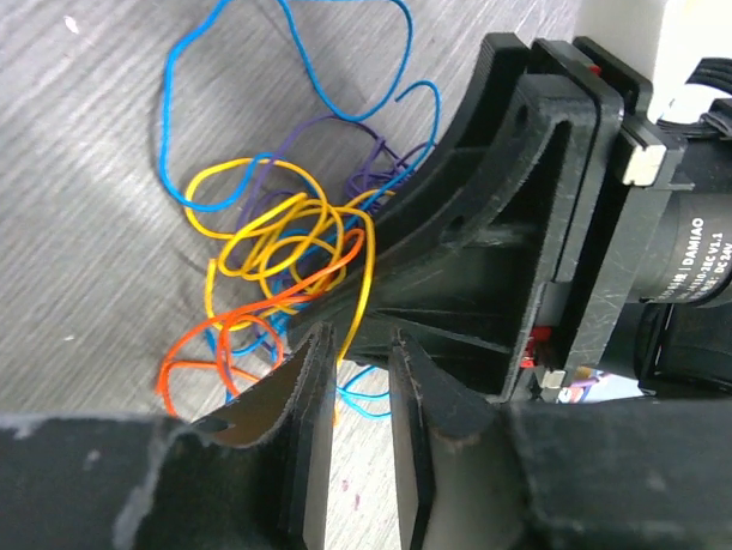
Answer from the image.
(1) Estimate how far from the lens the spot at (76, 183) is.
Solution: about 0.139 m
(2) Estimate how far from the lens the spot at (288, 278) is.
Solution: about 0.188 m
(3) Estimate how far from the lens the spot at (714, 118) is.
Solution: about 0.139 m
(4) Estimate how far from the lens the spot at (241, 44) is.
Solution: about 0.168 m
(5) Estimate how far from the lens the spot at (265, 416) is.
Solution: about 0.076 m
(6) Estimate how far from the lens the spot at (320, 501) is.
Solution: about 0.114 m
